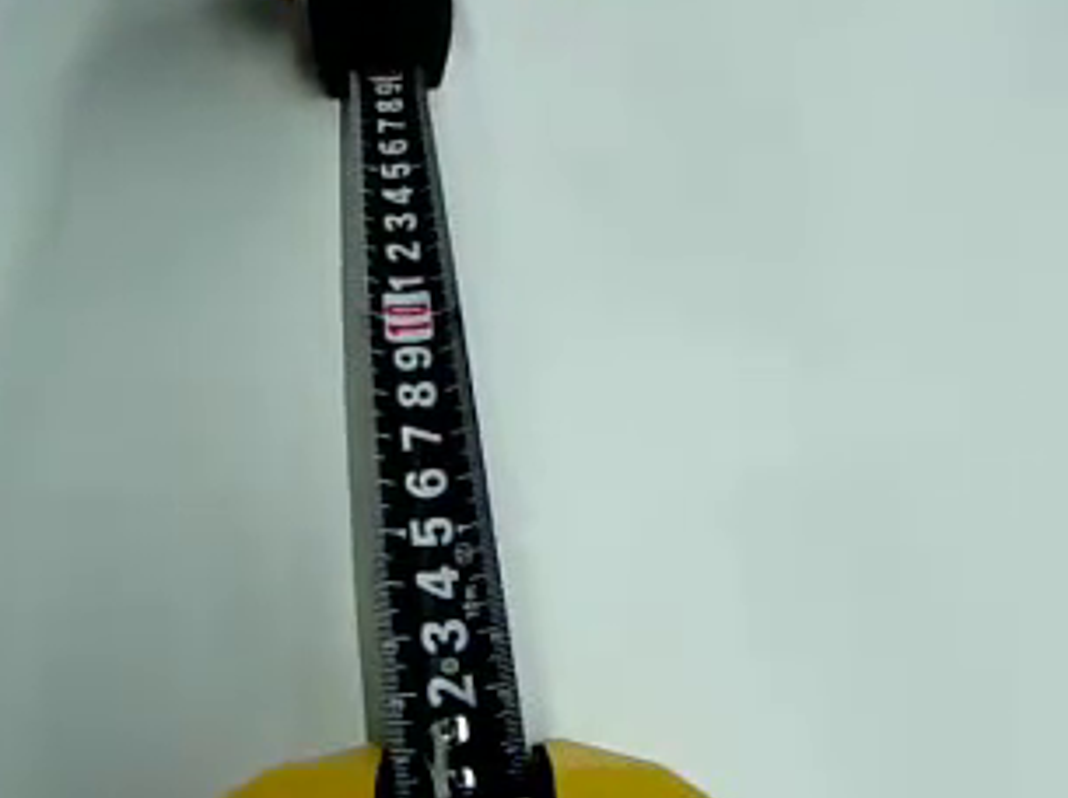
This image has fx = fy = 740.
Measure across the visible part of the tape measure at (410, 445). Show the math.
Actual size: about 2.4 cm
Endpoints: (361, 453), (478, 435)
Size in pixels = sqrt((478 - 361)^2 + (453 - 435)^2) = 118 px
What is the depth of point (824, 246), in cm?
18.7
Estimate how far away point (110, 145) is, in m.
0.21
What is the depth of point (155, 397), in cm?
16.1
